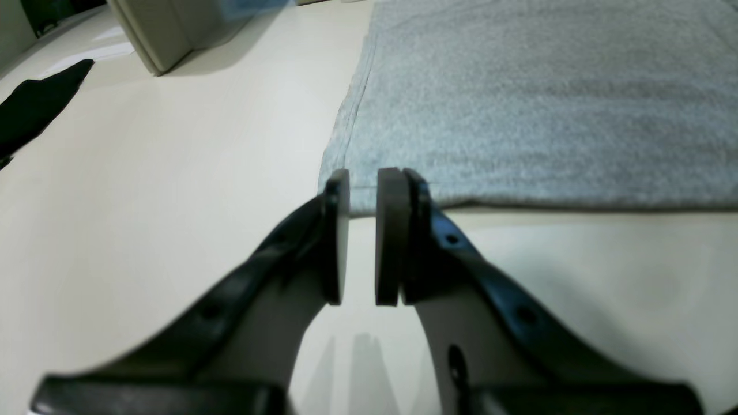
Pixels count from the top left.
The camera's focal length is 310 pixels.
I want to know how far the shirt seen at (547, 104) is from the camera.
Options: 27.2 cm | 18.2 cm
Answer:
27.2 cm
Give me the depth of pixel (292, 34).
Options: 52.8 cm | 25.1 cm | 36.4 cm | 76.5 cm
Answer:
52.8 cm
Who's closer to the camera, pixel (278, 128) or pixel (142, 314)?
Options: pixel (142, 314) | pixel (278, 128)
Answer:
pixel (142, 314)
What's the depth of pixel (613, 30) in this frame?
Options: 35.0 cm | 149.4 cm | 16.9 cm | 72.3 cm
Answer:
35.0 cm
Distance of pixel (16, 112) from the lens?
Options: 73.2 cm | 31.9 cm | 48.3 cm | 110.9 cm
Answer:
48.3 cm
How much is the distance from the shirt seen at (547, 104) to pixel (16, 112)?
Options: 165.0 cm | 75.2 cm | 111.4 cm | 50.8 cm
Answer:
75.2 cm
I want to know how far pixel (320, 367) is from the camera.
Options: 25.0 cm | 9.5 cm | 15.4 cm | 5.8 cm
Answer:
15.4 cm
At what distance from the camera does pixel (30, 28) appear?
Options: 57.9 cm | 88.5 cm | 37.9 cm
Answer:
88.5 cm
